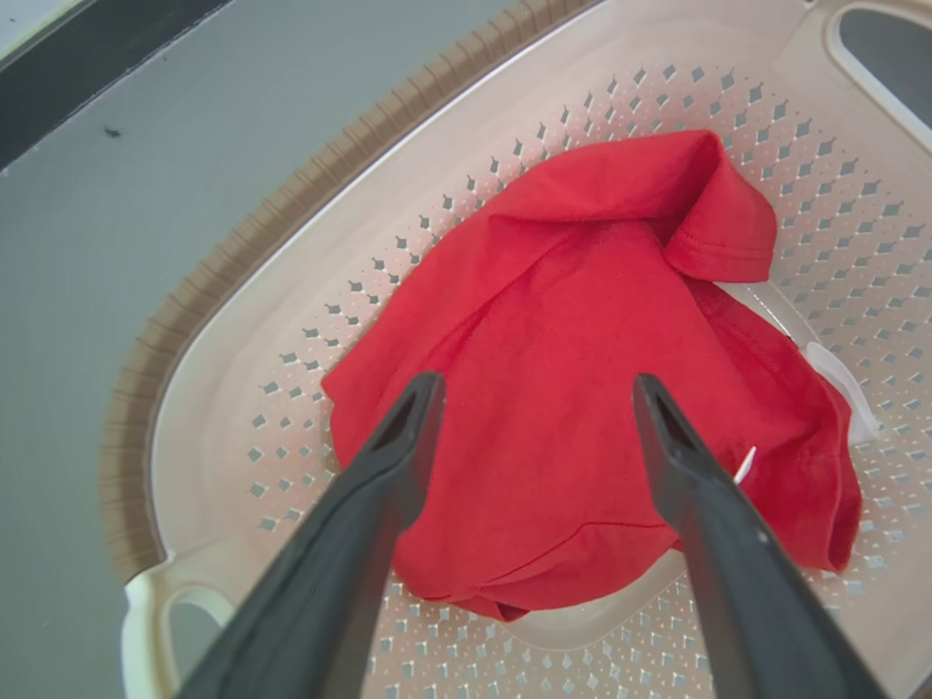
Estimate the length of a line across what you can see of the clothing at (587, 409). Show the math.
True size: about 19.0 cm
Edges: (549, 158), (615, 590)
Apparent size = sqrt((615 - 549)^2 + (590 - 158)^2) = 437 px
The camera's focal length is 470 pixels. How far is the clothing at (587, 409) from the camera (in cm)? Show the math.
Distance = focal length * true size / apparent size = 470 * 19.0 / 437 = 20.4 cm
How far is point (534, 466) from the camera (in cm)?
20.0
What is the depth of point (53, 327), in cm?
26.8
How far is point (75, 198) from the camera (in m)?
0.28
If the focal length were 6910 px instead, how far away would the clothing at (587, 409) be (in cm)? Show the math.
Distance = focal length * true size / apparent size = 6910 * 19.0 / 437 = 300.4 cm
